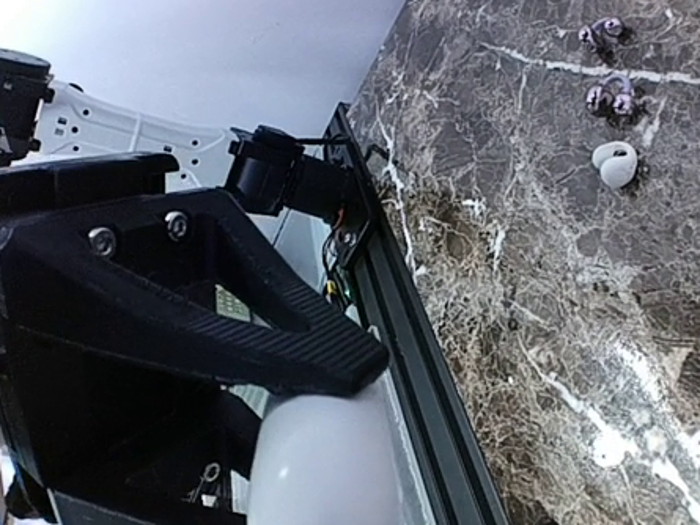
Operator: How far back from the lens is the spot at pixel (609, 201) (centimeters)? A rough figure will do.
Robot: 25 cm
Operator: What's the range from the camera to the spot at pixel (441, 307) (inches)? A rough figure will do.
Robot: 15 in
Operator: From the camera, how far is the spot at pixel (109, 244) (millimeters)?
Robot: 109 mm
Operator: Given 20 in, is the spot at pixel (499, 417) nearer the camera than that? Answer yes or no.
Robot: yes
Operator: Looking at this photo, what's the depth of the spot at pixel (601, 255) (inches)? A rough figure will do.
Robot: 10 in
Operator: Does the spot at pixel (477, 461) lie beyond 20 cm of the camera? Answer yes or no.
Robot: yes
